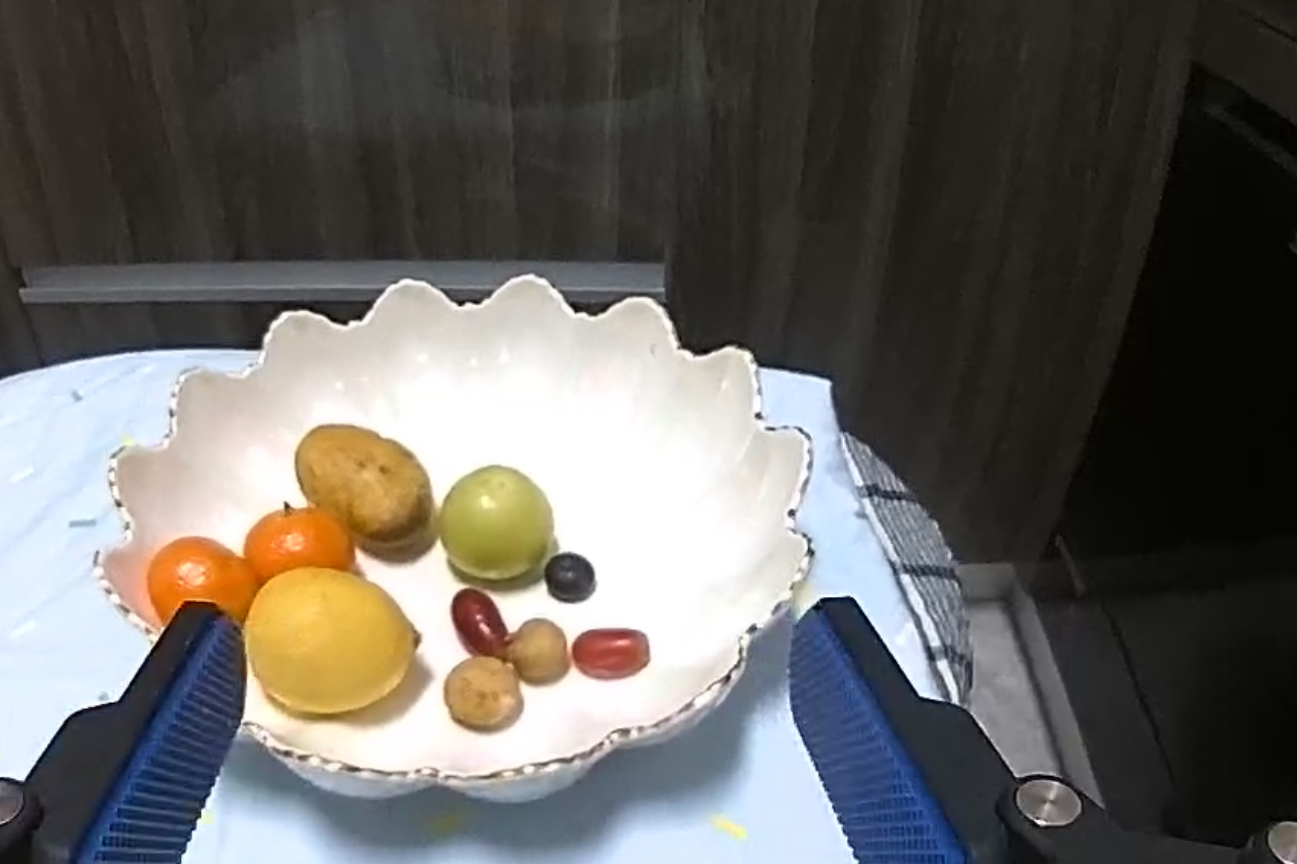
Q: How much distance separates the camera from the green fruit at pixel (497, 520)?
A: Around 14.7in.
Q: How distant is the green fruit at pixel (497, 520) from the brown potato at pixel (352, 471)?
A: Roughly 2.8in.
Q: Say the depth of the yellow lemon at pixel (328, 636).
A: Looks like 12.3in.
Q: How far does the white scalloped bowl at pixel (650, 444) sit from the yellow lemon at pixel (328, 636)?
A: approx 7.2in
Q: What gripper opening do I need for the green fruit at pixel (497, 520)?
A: I'd put it at 1.8in.
